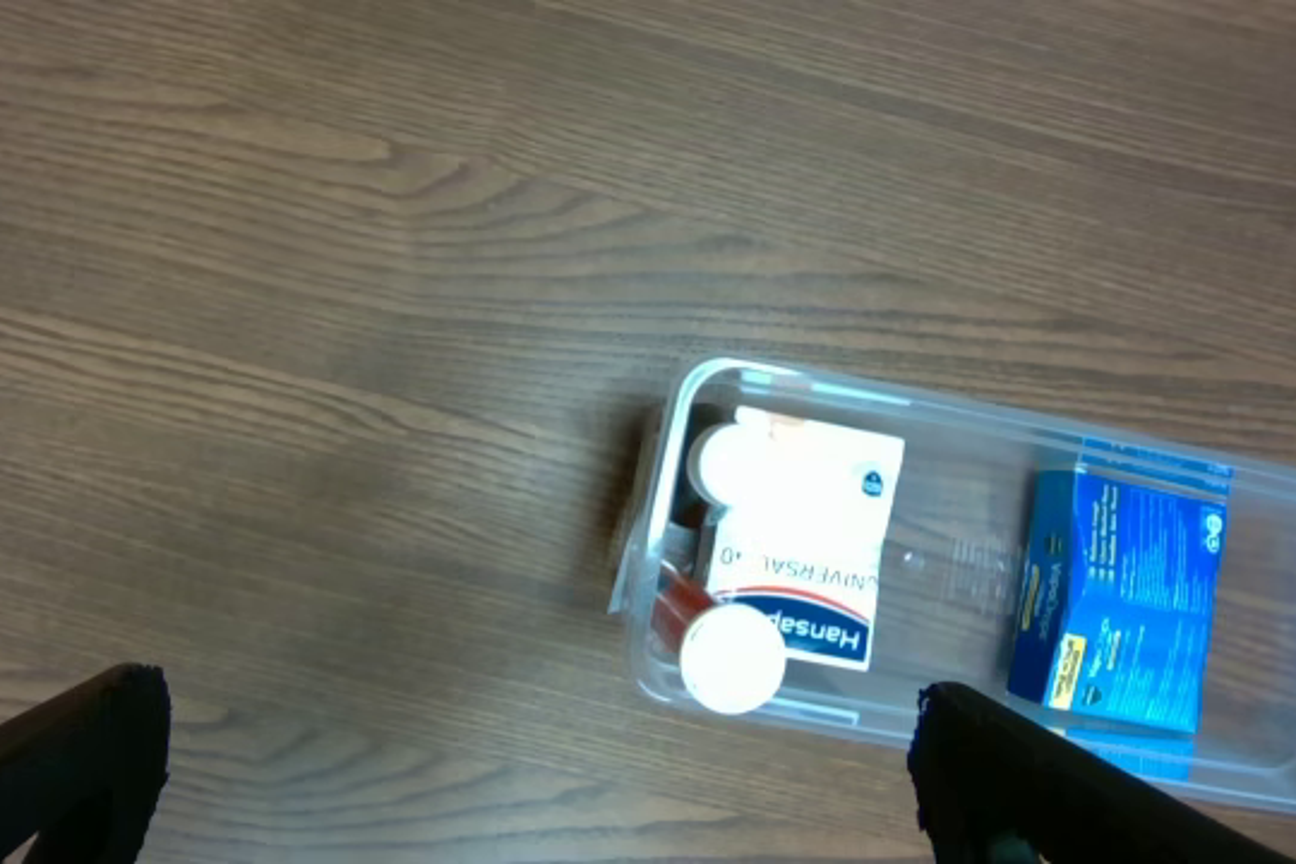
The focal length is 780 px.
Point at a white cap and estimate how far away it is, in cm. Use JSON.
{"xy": [735, 646], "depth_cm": 24.5}
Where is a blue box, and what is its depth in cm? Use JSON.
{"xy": [1124, 555], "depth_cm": 36.4}
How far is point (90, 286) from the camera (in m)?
0.371
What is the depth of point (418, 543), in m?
0.377
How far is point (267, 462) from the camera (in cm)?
37.3
